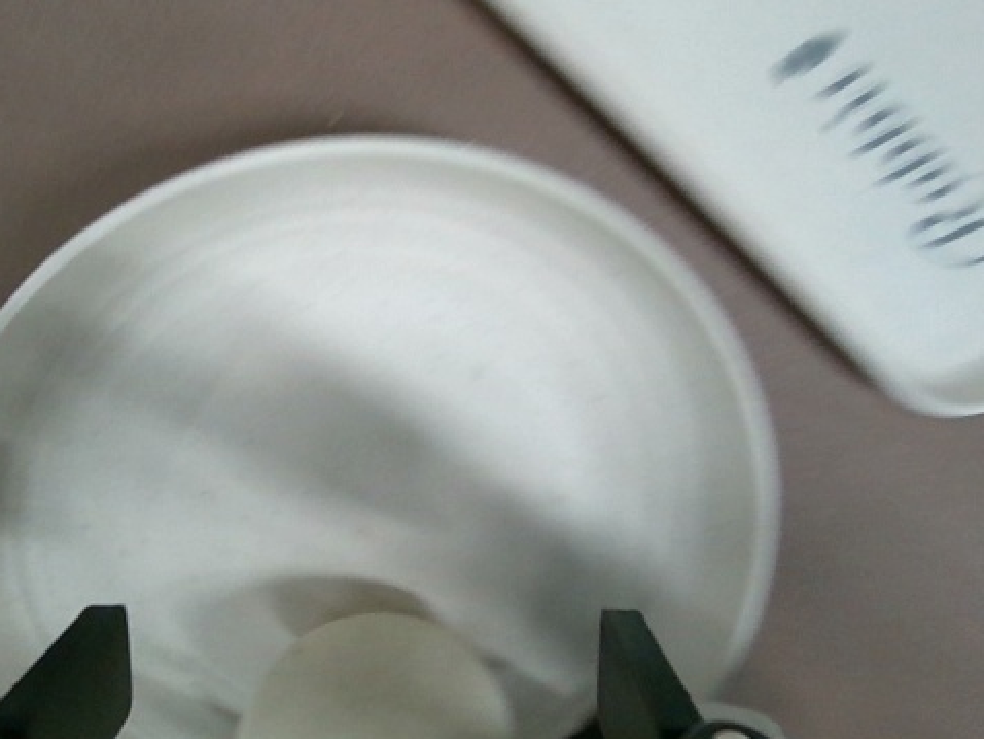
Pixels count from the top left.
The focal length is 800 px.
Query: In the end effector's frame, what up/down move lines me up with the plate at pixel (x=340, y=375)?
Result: Move the gripper 0.055 m up.
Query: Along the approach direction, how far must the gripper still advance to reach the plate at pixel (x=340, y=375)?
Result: Close to 0.030 m.
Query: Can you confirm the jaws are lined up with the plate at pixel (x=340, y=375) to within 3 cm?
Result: nope
